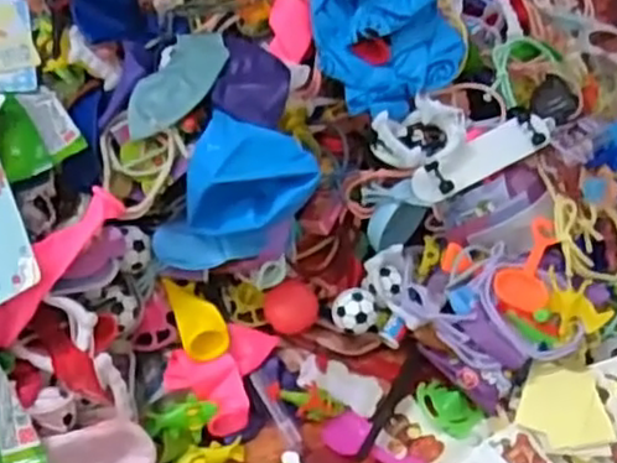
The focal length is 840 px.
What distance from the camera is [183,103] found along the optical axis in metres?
0.381

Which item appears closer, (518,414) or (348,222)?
(518,414)

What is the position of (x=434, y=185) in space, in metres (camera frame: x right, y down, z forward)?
(0.061, -0.022, 0.404)

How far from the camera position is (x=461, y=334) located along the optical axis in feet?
1.286

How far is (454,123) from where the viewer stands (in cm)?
41.0

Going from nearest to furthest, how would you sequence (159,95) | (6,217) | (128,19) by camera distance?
(6,217) → (159,95) → (128,19)

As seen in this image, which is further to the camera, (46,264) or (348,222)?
(348,222)

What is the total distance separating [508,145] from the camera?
413 millimetres

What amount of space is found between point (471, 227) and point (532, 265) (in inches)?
1.41

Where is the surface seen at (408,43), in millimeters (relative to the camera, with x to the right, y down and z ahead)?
(50, -94, 418)

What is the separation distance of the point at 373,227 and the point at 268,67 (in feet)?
0.311

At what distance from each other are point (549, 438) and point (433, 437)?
0.172 ft

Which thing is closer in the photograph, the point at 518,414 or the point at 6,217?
the point at 6,217

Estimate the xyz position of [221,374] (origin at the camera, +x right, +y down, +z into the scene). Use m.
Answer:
(-0.040, 0.065, 0.384)

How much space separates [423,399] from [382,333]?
37 millimetres

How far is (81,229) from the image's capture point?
0.360 metres

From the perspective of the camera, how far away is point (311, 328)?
0.413 metres

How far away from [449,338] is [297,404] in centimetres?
7.7

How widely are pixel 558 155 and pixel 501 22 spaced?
9.0cm

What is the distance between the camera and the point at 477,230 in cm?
42.2

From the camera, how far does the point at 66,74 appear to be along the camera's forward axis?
42.3cm

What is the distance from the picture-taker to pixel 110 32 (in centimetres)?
41.9

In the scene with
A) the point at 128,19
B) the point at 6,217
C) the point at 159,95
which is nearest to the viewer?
the point at 6,217
